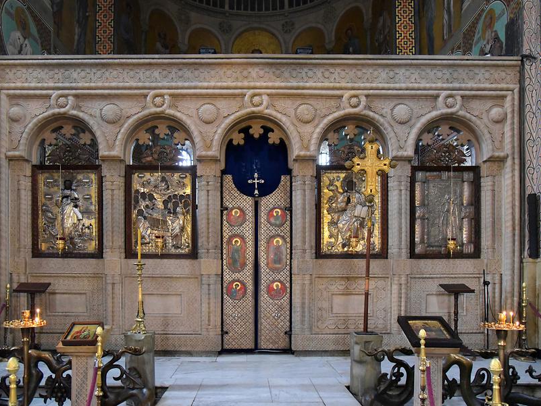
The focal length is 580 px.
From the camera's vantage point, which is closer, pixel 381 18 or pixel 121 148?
pixel 121 148

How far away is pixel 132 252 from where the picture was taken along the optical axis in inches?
360

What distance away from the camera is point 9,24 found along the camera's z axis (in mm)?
9537

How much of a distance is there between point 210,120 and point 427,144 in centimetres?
349

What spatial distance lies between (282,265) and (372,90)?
310cm

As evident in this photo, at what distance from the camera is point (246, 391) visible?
688 cm

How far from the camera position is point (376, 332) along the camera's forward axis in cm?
918

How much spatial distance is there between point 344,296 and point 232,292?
179 cm

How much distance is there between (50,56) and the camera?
8968mm

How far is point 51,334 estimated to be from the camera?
905 centimetres

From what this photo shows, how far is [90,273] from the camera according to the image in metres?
9.08

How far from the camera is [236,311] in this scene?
9296 millimetres

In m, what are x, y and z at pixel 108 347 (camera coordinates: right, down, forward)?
(-2.49, 2.22, 8.91)

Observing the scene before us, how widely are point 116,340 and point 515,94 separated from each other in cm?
726

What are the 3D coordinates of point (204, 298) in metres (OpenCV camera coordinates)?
(-1.02, 1.49, 9.04)

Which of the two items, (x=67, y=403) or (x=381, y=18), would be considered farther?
(x=381, y=18)

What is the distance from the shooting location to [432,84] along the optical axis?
30.2ft

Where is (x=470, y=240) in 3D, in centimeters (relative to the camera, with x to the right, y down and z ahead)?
(319, 60, 938)

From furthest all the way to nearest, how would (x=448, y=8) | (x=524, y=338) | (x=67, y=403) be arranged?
1. (x=448, y=8)
2. (x=524, y=338)
3. (x=67, y=403)

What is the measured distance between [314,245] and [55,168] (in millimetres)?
4308

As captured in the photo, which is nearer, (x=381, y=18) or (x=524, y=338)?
(x=524, y=338)

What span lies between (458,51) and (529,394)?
6612 mm

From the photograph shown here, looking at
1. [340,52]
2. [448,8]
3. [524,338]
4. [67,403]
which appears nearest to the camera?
[67,403]
